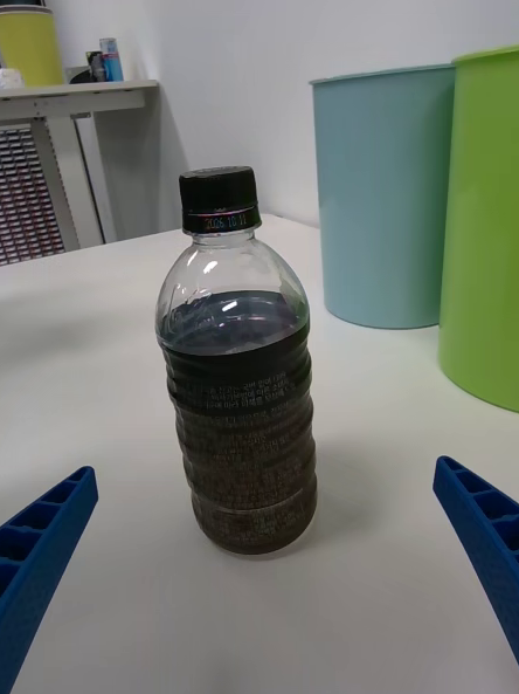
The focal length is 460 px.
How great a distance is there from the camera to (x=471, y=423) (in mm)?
310

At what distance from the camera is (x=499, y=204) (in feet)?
0.895

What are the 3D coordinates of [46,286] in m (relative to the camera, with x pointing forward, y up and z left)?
(0.669, 0.089, 0.311)

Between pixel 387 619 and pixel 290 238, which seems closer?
pixel 387 619

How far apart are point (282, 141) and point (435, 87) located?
0.569 m

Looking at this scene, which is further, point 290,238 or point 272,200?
point 272,200

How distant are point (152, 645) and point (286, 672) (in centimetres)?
5.9

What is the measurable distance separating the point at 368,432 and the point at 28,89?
4.535 feet

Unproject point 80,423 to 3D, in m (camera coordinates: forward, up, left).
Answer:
(0.353, -0.058, 0.138)

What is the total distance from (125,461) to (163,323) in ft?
0.509

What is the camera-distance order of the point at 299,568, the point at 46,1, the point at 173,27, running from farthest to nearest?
1. the point at 46,1
2. the point at 173,27
3. the point at 299,568

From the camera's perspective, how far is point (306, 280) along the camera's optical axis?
1.939 feet

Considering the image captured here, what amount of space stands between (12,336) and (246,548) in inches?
16.14

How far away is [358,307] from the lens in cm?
45.0

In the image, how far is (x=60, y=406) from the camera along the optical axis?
0.376 metres

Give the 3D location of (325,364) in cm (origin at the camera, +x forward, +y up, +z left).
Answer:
(39.9, -1.5, -5.7)

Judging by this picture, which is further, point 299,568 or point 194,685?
point 299,568

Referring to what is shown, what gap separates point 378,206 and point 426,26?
30.9 cm

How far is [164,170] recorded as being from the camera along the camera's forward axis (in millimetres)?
1507

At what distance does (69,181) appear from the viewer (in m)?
1.446

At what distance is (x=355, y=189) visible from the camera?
0.397 metres

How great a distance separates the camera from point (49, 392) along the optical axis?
39.9 cm

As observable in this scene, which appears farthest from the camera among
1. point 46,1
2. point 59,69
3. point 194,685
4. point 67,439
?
point 46,1
